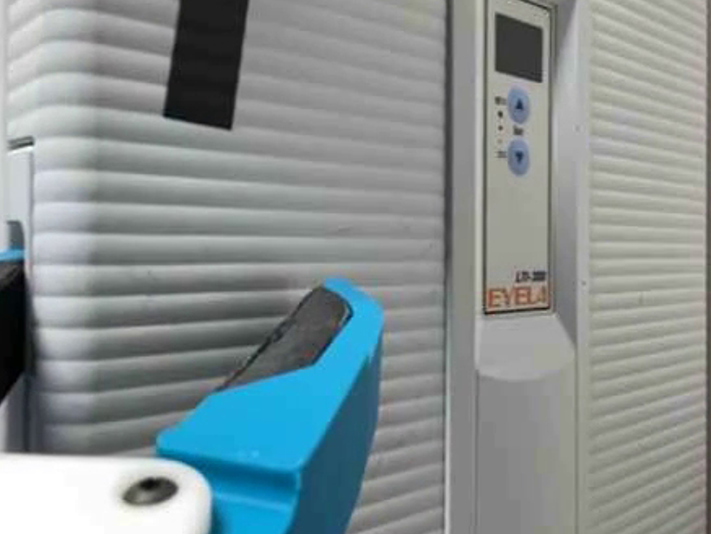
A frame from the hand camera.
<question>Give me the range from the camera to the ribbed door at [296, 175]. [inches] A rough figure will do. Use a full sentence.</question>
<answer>From the lens, the ribbed door at [296, 175] is about 6 inches away.</answer>
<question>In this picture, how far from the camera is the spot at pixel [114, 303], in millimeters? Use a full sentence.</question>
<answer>The depth of the spot at pixel [114, 303] is 122 millimeters.</answer>
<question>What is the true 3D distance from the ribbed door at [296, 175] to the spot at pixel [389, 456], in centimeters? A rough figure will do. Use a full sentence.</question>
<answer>The 3D distance between the ribbed door at [296, 175] and the spot at pixel [389, 456] comes to 7 centimeters.</answer>
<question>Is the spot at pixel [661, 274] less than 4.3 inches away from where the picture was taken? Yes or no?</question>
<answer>No</answer>
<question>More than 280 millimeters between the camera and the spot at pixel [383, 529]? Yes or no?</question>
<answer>No</answer>
